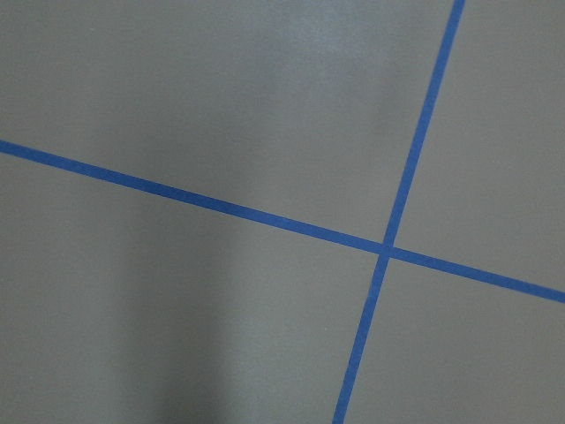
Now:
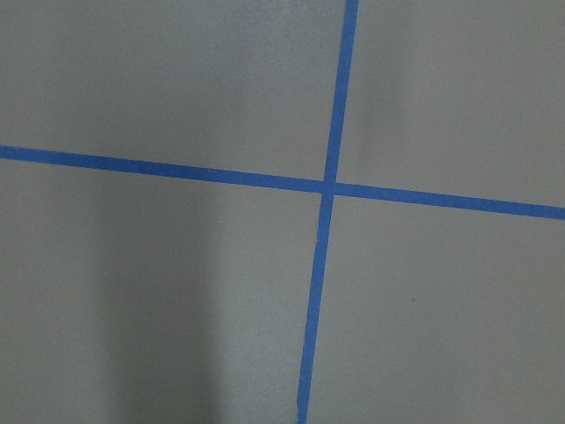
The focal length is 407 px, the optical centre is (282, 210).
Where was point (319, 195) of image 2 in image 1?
[375, 255]
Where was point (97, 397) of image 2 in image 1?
[144, 410]
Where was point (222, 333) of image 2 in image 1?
[269, 368]
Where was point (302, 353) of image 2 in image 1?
[338, 398]
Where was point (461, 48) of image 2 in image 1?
[518, 146]
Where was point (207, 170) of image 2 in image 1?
[281, 218]
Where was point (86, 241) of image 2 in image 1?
[163, 265]
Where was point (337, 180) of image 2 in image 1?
[395, 245]
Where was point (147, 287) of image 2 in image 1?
[209, 315]
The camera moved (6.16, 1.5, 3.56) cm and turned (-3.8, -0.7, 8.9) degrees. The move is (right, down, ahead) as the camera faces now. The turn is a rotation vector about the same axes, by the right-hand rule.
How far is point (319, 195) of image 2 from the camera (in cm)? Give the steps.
Match in image 1: (375, 255)
Lens distortion: small
With the camera's turn undone = (375, 255) rotated by (3.8, 0.7, -8.9) degrees = (384, 213)
Disparity in x = 384 - 319 = 65 px
Pixels from centre = 384 - 282 = 102 px
Depth = (focal length × move right - pixels from centre × move ahead) / disparity = (407 × 6.16 - 102 × 3.56) / 65 = (2507.12 - 363.12) / 65 = 2144 / 65 = 33.0 cm
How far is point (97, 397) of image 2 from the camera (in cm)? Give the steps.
Match in image 1: (144, 410)
Lens distortion: small
With the camera's turn undone = (144, 410) rotated by (3.8, 0.7, -8.9) degrees = (183, 395)
Disparity in x = 183 - 97 = 86 px
Pixels from centre = 183 - 282 = -99 px
Depth = (focal length × move right - pixels from centre × move ahead) / disparity = (407 × 6.16 - (-99) × 3.56) / 86 = (2507.12 - (-352.44)) / 86 = 2859.56 / 86 = 33.3 cm
